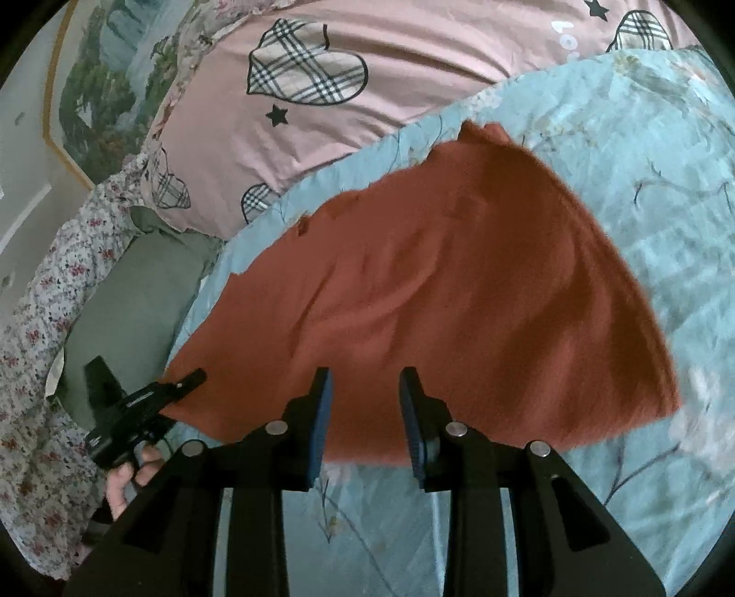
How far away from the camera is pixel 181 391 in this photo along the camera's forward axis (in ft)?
0.858

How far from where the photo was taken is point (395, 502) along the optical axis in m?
0.129

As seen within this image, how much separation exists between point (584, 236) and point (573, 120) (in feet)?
0.596

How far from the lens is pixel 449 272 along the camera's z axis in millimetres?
194

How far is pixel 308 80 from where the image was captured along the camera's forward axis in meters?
0.334

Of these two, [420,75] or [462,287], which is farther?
[420,75]

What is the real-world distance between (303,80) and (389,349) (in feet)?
1.380

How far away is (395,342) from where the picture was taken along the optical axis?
188 millimetres

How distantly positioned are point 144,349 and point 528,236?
72.5cm

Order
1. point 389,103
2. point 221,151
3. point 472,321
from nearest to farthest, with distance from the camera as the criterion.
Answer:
point 472,321
point 389,103
point 221,151

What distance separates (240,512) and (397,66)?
46.7 cm

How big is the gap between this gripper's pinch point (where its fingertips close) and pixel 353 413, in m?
0.062

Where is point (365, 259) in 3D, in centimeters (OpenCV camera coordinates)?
(0.2, -4.1, 26.5)

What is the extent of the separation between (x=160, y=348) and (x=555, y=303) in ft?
2.355

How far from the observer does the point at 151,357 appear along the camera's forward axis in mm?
516

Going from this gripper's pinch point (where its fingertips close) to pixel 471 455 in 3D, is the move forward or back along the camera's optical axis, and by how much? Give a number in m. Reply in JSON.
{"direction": "back", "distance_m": 0.065}

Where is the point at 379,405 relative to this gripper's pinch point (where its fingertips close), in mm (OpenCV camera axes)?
(9, 28, 40)

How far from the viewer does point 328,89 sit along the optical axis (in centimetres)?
34.4

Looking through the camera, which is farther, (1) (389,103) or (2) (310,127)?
(2) (310,127)

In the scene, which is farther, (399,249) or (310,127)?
(310,127)

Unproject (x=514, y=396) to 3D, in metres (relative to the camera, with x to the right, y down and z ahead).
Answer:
(0.066, 0.041, 0.107)

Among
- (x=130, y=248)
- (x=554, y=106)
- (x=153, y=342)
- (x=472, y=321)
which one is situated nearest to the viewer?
(x=472, y=321)

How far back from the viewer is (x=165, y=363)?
1.754ft

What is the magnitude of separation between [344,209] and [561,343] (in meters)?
0.271

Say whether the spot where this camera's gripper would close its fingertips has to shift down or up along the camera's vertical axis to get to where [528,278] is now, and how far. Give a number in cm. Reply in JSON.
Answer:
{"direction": "up", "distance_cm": 5.0}

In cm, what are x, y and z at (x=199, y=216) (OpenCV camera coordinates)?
(-43.2, -23.0, 63.0)

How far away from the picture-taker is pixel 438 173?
0.793 feet
